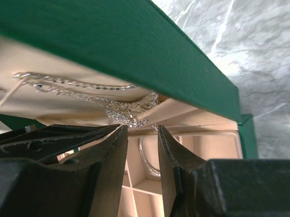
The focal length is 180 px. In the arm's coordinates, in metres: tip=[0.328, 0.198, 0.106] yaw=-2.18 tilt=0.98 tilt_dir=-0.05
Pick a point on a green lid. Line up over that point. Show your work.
Green lid: at (136, 45)
Where the gripper would land: (148, 127)
Error right in the picture ≈ 0.065 m, after correcting for the viewing angle (in raw pixels, the point is left of the landing spot)
Error up in the picture ≈ 0.044 m
Picture right, in the arm's axes = (cos(yaw), sin(yaw)) = (cos(-2.18), sin(-2.18)) = (-0.572, -0.820)
Picture up, in the arm's axes = (-sin(yaw), cos(yaw)) = (0.820, -0.572)
Move = error right · picture right + error up · picture up = 0.065 · (-0.572, -0.820) + 0.044 · (0.820, -0.572) = (-0.001, -0.078) m
New position = tip + move = (0.328, 0.198) + (-0.001, -0.078) = (0.327, 0.120) m
Length of the move = √((-0.001)² + (-0.078)²) = 0.078 m
Lined up before moving (within 0.02 m)? 0.078 ≥ 0.02, so no
